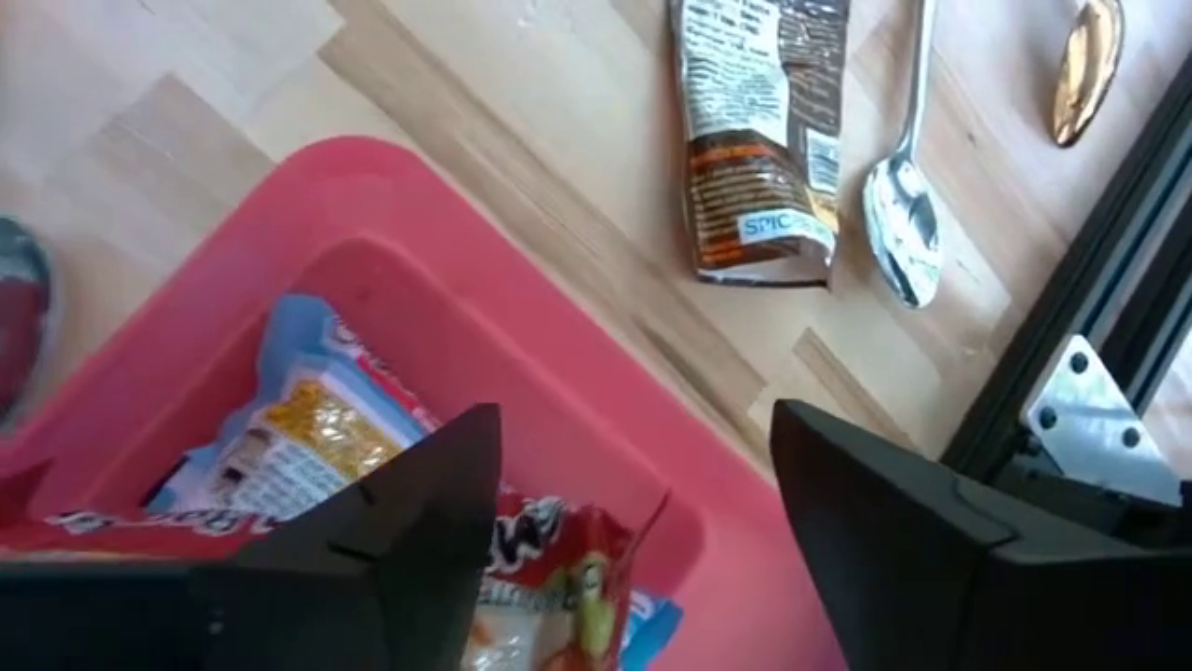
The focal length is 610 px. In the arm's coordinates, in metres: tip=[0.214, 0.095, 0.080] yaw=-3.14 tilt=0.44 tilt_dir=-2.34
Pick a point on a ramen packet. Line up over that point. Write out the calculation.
Ramen packet: at (758, 47)
Going straight down, the gripper lands at: (533, 376)
Offset right in the picture ~ 0.083 m
Offset up in the picture ~ 0.117 m
Picture right, in the arm's axes = (cos(yaw), sin(yaw)) = (cos(-3.14), sin(-3.14)) = (-1.000, -0.002)
Picture up, in the arm's axes = (-sin(yaw), cos(yaw)) = (0.002, -1.000)
Move = offset right * picture right + offset up * picture up = 0.083 * (-1.000, -0.002) + 0.117 * (0.002, -1.000) = (-0.083, -0.117) m
New position = tip + move = (0.214, 0.095) + (-0.083, -0.117) = (0.131, -0.022) m
Distance to move = sqrt((-0.083)**2 + (-0.117)**2) = 0.143 m
Lined up to begin with (within 0.02 m)? 0.143 >= 0.02, so no
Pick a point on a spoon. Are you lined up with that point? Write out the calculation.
Spoon: at (900, 213)
Going straight down, the gripper lands at: (533, 376)
Offset right in the picture ~ 0.146 m
Offset up in the picture ~ 0.060 m
Picture right, in the arm's axes = (cos(yaw), sin(yaw)) = (cos(-3.14), sin(-3.14)) = (-1.000, -0.002)
Picture up, in the arm's axes = (-sin(yaw), cos(yaw)) = (0.002, -1.000)
Move = offset right * picture right + offset up * picture up = 0.146 * (-1.000, -0.002) + 0.060 * (0.002, -1.000) = (-0.146, -0.060) m
New position = tip + move = (0.214, 0.095) + (-0.146, -0.060) = (0.068, 0.035) m
Distance to move = sqrt((-0.146)**2 + (-0.060)**2) = 0.158 m
Lined up (within 0.02 m)? 0.158 >= 0.02, so no
